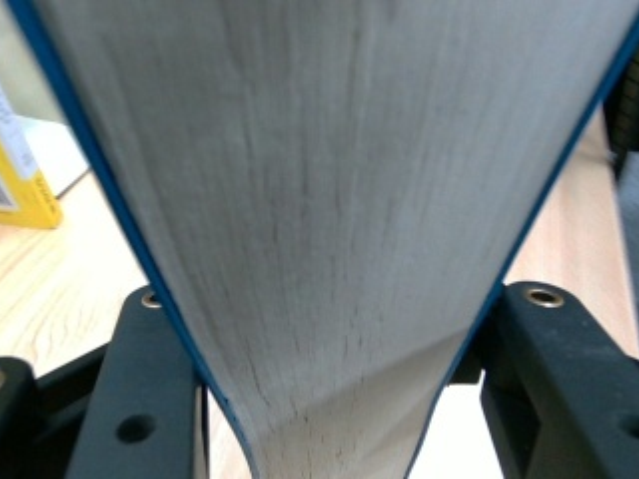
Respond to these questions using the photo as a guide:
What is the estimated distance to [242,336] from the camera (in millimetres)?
60

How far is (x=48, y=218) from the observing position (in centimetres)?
25.8

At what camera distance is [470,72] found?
0.043 meters

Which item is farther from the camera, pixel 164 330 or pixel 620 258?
pixel 620 258

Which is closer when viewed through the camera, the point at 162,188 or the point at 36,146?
the point at 162,188

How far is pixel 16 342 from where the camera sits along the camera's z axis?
0.210 meters

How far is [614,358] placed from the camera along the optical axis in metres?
0.065

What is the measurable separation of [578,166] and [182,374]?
1.101 ft

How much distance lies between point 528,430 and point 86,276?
236mm

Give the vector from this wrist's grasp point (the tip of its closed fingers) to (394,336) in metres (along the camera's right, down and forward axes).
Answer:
(0.008, 0.013, -0.044)

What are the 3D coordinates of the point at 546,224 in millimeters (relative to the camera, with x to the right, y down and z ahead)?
(141, -9, 277)

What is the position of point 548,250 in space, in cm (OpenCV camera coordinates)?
(13.4, 0.6, 26.2)

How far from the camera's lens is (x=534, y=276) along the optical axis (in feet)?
0.813

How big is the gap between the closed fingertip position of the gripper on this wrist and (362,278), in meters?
0.054

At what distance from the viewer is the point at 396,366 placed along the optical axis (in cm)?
7.4

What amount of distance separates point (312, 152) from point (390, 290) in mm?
25

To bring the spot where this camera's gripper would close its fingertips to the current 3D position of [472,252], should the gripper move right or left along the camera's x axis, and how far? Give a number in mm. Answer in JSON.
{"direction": "right", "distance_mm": 17}

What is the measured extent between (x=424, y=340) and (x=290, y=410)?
2.6 cm

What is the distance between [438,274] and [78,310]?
8.67 inches

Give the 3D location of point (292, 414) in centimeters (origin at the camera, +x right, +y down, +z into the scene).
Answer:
(-0.5, 3.1, 7.6)

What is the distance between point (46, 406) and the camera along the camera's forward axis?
6.4 cm

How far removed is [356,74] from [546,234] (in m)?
0.267

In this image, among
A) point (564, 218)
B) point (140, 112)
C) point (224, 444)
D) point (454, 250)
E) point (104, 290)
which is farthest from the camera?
point (564, 218)

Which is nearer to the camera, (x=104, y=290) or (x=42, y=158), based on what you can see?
(x=104, y=290)

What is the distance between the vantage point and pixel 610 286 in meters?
0.246

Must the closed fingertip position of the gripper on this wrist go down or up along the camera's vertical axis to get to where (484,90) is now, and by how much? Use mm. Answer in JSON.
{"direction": "up", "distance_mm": 17}

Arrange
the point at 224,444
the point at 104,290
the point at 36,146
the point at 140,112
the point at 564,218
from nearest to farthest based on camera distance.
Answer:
the point at 140,112
the point at 224,444
the point at 104,290
the point at 564,218
the point at 36,146
